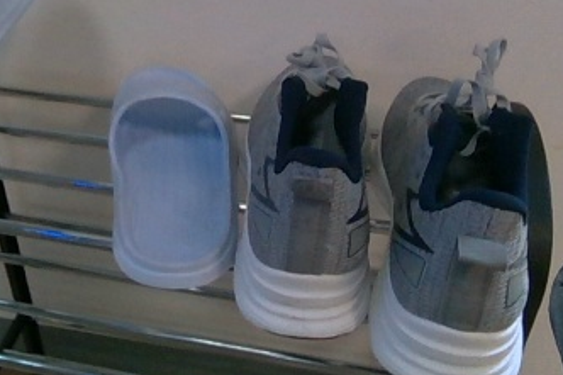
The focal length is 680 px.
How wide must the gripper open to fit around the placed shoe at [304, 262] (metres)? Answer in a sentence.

The placed shoe at [304, 262] measures 0.066 metres across.

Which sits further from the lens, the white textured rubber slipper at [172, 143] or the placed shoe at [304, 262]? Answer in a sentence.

Between the placed shoe at [304, 262] and the white textured rubber slipper at [172, 143], the greater distance from the camera belongs to the white textured rubber slipper.

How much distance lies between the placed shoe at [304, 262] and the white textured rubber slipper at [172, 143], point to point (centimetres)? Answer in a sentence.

The direct distance between the placed shoe at [304, 262] and the white textured rubber slipper at [172, 143] works out to 14.1 centimetres.

